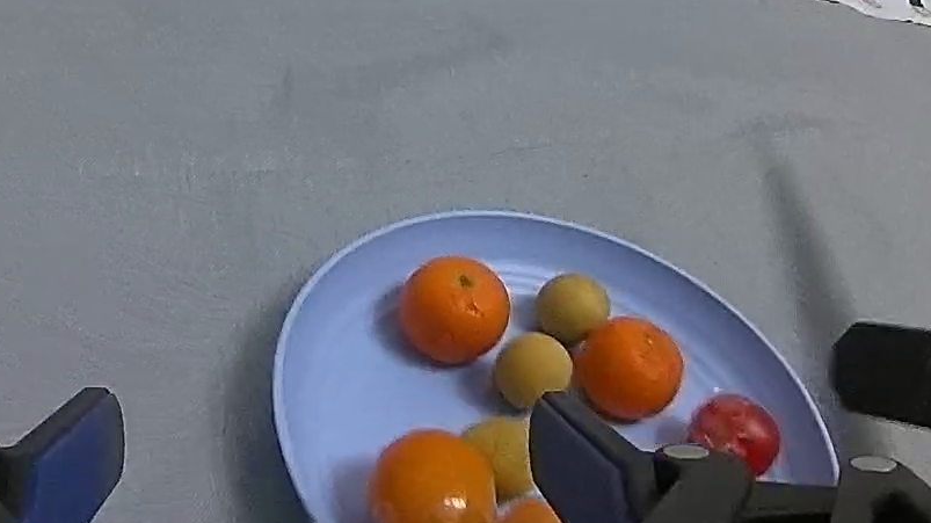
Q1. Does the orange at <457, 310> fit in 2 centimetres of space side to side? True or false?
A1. false

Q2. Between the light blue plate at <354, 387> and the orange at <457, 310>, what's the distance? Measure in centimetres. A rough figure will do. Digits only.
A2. 4

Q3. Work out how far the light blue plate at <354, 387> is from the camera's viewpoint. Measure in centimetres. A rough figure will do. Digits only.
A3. 28

